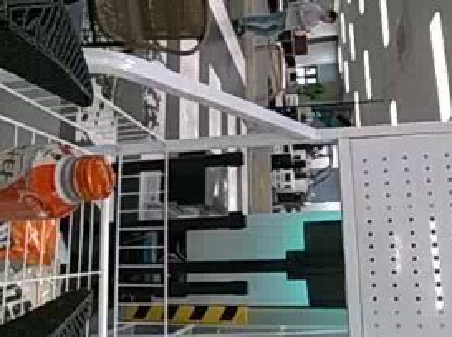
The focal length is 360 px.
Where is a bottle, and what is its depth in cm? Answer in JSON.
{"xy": [25, 182], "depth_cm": 27.8}
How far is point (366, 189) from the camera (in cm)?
46.0
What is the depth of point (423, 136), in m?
0.45
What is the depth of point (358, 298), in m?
0.44
